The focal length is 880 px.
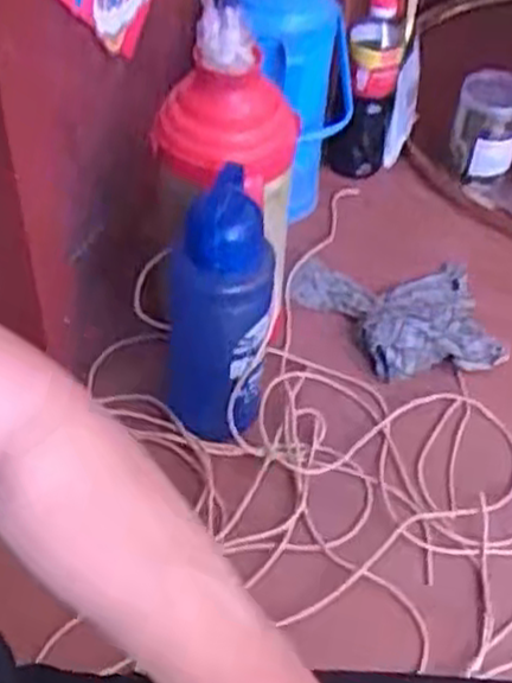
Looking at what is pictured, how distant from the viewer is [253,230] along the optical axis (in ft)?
2.728

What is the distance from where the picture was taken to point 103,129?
105.1 cm

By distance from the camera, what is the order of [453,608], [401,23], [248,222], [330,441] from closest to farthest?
[248,222] < [453,608] < [330,441] < [401,23]

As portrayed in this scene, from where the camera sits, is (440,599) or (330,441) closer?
(440,599)

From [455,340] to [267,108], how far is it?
378 mm

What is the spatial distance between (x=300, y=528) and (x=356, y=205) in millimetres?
541

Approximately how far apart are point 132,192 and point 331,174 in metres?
0.304

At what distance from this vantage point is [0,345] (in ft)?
1.204

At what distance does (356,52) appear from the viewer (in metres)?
1.165

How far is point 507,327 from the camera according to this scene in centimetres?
118.2

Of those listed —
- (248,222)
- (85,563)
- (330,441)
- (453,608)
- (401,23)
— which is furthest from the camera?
(401,23)

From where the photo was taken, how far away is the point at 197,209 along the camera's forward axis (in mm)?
816

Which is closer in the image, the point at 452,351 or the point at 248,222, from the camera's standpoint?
the point at 248,222

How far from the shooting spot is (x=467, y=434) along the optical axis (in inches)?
41.45

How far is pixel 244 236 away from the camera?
0.818 metres

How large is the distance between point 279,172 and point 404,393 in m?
0.306

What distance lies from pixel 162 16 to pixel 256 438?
0.553m

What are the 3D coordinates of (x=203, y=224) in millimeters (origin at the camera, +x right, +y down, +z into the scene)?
(-48, -106, 815)

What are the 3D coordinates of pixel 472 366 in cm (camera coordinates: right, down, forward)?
(26.2, 3.2, 107.2)

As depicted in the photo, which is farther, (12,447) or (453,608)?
(453,608)

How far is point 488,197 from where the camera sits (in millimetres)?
1273

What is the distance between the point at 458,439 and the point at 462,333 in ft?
0.446

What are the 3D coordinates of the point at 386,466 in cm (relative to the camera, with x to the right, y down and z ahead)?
(15.4, 14.7, 102.6)
